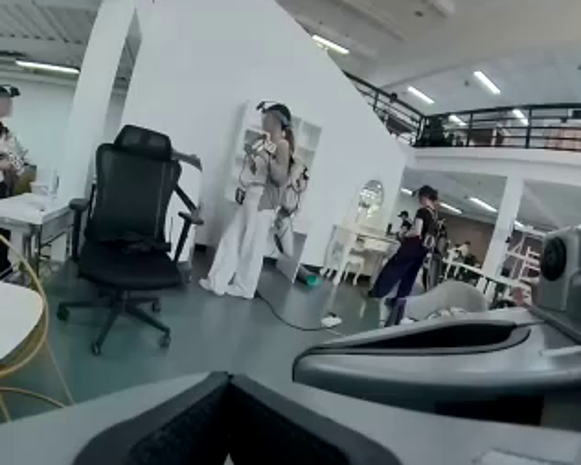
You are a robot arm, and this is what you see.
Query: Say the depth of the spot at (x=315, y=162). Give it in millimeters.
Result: ~3557 millimeters
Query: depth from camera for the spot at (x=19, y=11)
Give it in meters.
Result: ~1.868 meters
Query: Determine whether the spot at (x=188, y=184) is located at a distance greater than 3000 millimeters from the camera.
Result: no
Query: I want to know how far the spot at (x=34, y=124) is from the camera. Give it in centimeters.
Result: ~355.0 centimeters
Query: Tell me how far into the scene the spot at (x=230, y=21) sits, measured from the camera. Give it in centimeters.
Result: ~279.3 centimeters
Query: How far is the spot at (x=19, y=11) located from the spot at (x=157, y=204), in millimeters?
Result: ~3656 millimeters
